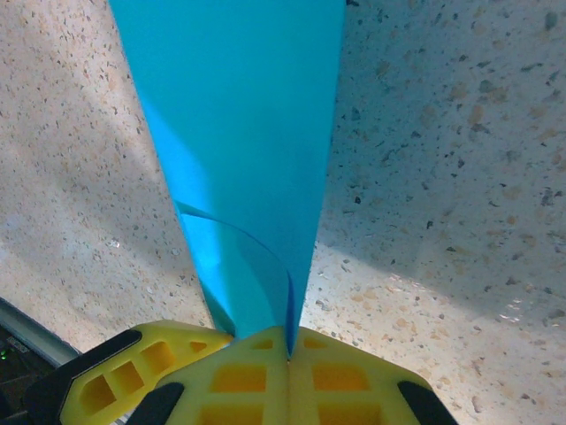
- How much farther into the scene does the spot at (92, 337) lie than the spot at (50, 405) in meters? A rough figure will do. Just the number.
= 0.15
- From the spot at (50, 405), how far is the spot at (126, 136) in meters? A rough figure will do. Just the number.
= 0.11
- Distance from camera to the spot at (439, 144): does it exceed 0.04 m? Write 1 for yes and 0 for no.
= 1
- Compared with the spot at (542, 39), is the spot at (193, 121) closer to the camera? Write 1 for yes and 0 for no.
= 0
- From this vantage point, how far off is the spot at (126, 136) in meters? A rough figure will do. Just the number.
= 0.16
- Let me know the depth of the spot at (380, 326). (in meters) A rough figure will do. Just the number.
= 0.12
